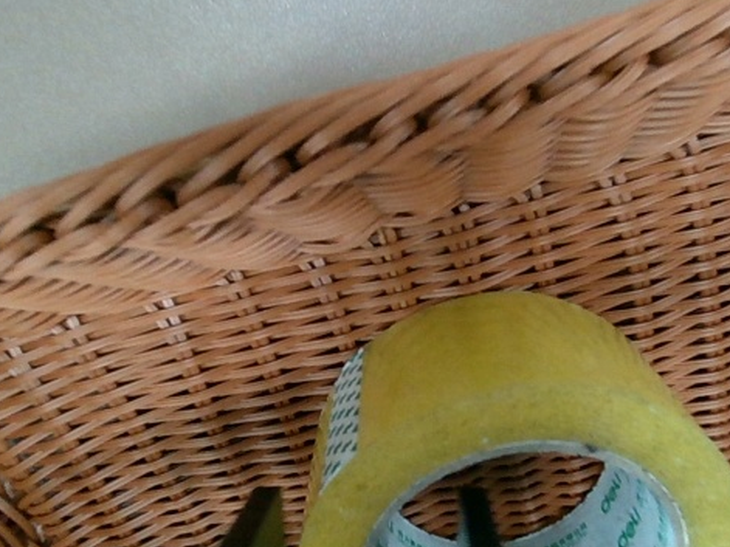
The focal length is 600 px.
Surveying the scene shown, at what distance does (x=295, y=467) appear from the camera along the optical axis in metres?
0.192

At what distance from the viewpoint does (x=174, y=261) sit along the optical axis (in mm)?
140

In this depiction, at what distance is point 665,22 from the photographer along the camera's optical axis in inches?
3.82

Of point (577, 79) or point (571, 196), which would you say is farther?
point (571, 196)

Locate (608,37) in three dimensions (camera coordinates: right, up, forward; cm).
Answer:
(4.1, 3.9, 9.9)

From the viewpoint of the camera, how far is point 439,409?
127mm

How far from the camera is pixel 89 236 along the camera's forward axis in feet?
0.363

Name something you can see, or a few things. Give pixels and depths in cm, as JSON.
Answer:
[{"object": "tape", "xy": [526, 377], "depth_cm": 12.8}]

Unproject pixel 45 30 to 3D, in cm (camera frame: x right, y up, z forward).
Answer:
(-7.9, 6.0, 15.6)

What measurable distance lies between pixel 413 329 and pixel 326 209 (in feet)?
0.169

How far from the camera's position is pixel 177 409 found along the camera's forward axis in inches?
7.32

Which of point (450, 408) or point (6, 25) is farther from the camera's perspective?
point (6, 25)

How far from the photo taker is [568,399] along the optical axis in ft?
0.408

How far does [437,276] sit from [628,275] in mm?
56

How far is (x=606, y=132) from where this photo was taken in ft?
0.422

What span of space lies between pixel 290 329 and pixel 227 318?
18 mm

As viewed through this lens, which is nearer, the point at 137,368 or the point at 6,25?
the point at 6,25

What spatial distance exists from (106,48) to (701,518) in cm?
18.6
